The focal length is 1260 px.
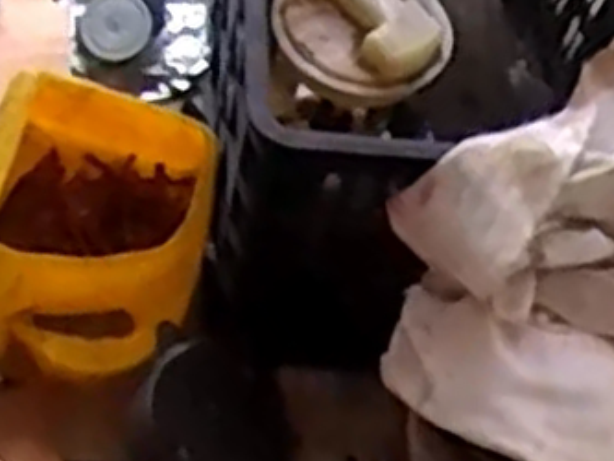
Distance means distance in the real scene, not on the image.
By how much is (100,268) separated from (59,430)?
0.392 feet

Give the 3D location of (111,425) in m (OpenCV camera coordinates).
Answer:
(-0.138, 0.138, 0.886)

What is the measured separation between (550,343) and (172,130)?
1.200 feet

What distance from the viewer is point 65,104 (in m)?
0.970

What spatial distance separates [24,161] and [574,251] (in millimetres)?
433

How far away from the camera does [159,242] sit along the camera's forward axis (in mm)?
948

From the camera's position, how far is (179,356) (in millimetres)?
882

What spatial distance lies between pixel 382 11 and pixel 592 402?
29.0 centimetres

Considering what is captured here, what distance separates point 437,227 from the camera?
78.6 cm

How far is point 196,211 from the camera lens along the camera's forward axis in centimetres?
95.2

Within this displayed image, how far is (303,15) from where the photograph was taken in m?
0.883

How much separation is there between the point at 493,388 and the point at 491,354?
0.023 meters

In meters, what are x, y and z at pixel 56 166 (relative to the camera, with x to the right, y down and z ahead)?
(-0.204, -0.052, 1.007)

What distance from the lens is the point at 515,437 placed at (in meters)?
0.757

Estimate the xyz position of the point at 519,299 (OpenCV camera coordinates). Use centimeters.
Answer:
(12.8, 4.2, 80.9)

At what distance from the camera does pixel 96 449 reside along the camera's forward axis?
89.2cm

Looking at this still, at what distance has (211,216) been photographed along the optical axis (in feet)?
3.136
